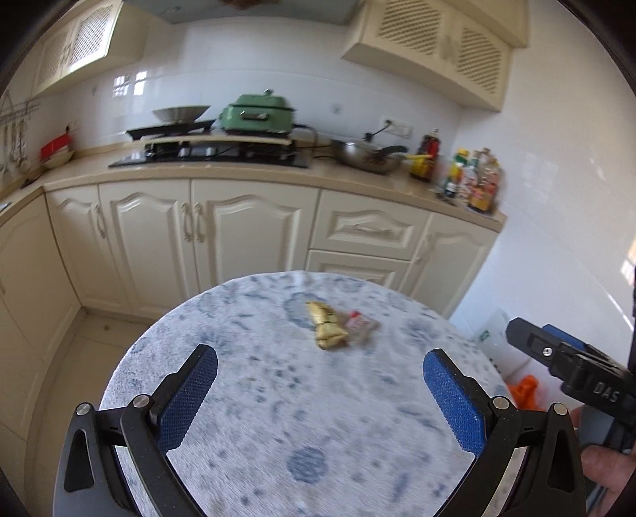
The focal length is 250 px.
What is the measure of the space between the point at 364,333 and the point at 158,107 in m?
1.409

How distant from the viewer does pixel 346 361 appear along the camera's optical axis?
12.18 inches

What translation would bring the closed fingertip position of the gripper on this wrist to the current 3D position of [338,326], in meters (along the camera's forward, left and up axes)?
(0.191, -0.025, -0.028)

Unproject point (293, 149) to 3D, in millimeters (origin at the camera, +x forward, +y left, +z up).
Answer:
(909, 107, 519)

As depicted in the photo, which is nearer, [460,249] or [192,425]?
[192,425]

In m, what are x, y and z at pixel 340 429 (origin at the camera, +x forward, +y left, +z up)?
(0.233, -0.022, -0.162)

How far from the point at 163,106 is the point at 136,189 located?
0.665 metres

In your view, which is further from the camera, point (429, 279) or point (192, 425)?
point (429, 279)

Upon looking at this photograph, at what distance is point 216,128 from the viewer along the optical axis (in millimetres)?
828

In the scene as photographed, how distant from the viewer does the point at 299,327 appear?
341mm

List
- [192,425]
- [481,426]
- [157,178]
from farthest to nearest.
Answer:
1. [157,178]
2. [192,425]
3. [481,426]

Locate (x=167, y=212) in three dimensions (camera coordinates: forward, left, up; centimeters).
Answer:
(69.4, 50.3, 21.8)

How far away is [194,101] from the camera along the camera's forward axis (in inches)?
35.05

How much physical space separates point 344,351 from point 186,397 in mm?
265

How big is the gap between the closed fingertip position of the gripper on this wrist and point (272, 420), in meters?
0.159

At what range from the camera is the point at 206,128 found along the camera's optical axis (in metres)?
0.789

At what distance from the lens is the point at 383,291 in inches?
17.55

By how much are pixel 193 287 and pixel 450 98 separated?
160.1 centimetres

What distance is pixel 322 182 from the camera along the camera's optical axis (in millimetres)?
712

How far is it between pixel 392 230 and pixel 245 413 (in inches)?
30.13

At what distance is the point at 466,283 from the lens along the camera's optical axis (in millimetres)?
1066

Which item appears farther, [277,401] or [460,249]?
[460,249]

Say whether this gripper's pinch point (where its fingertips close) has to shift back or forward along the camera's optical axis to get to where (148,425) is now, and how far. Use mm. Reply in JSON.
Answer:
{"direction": "back", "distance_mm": 78}

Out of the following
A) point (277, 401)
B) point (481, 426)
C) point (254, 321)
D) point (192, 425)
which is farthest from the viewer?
point (254, 321)

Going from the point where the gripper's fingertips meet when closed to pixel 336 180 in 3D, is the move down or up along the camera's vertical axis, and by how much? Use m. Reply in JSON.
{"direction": "up", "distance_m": 0.330}

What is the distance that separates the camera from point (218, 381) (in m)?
0.251

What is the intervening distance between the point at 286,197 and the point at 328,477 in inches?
27.90
